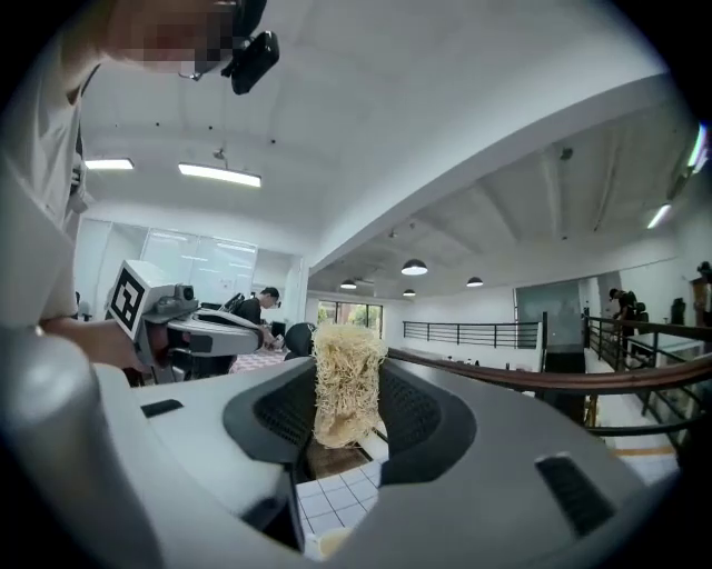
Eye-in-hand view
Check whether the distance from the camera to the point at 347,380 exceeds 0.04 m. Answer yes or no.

yes

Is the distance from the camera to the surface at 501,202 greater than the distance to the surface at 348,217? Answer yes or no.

yes

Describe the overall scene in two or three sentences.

A wide-angle view looks past a grey and black gripper into a bright indoor space with white walls. A pale, tangled block that looks like dried noodles is in front of the camera, above a white surface with a dark grid pattern. People, dark railings and hanging lamps can be seen in the background.

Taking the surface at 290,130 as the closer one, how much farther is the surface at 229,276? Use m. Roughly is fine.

0.7 m

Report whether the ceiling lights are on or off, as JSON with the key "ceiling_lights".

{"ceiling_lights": "on"}

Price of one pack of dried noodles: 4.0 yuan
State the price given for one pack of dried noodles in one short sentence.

One pack of dried noodles costs 4.0 yuan.

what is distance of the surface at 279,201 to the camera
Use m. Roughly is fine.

3.2 m

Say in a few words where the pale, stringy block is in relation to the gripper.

Between the gripper's two jaws

